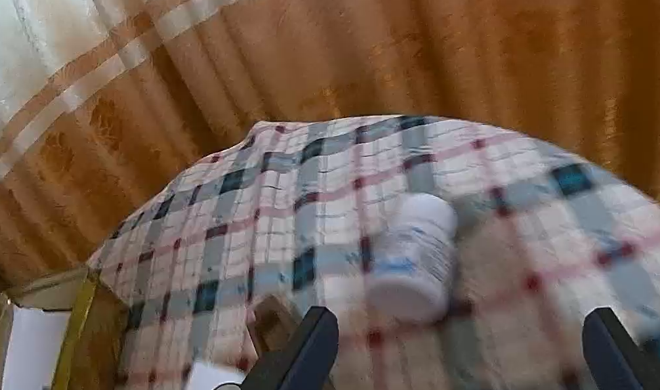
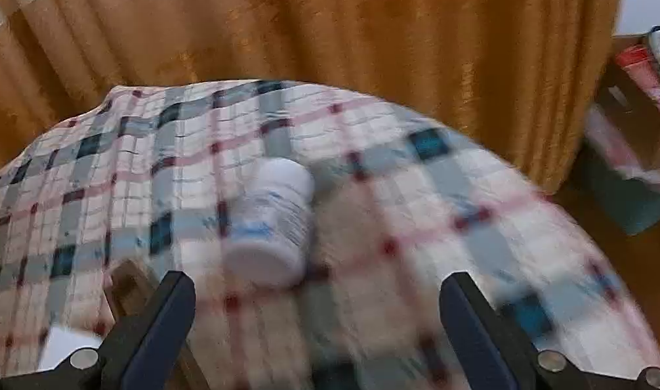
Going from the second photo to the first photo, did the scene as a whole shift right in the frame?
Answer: Yes.
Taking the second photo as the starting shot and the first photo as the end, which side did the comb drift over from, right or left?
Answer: Left.
